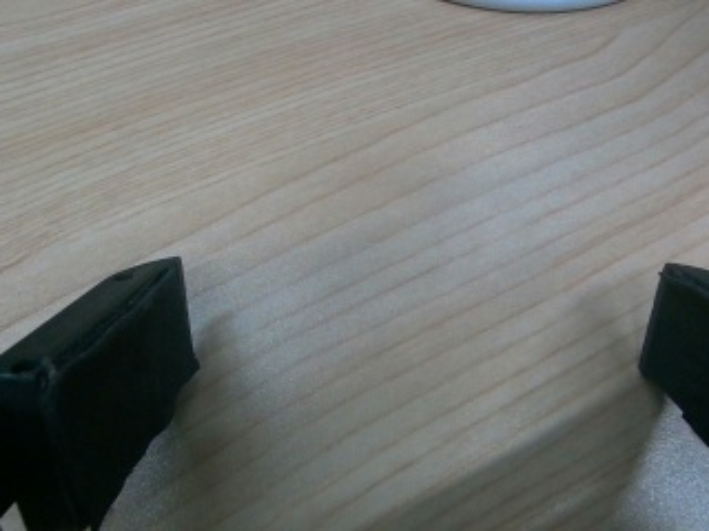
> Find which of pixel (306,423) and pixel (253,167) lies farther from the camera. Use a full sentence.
Between pixel (306,423) and pixel (253,167), the object deeper in the scene is pixel (253,167).
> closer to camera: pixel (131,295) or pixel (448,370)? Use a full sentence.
Of pixel (131,295) and pixel (448,370), the lower depth value goes to pixel (131,295).
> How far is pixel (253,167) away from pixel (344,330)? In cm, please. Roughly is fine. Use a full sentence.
A string stretched from pixel (253,167) to pixel (344,330) would measure 5 cm.
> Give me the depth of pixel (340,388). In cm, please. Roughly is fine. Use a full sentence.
The range from the camera to pixel (340,388) is 10 cm.
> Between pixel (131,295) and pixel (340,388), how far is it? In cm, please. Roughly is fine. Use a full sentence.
The real-world distance between pixel (340,388) and pixel (131,295) is approximately 5 cm.
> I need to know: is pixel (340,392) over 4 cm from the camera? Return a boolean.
true
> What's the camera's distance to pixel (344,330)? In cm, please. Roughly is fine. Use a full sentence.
Seen from the camera, pixel (344,330) lies at a depth of 10 cm.
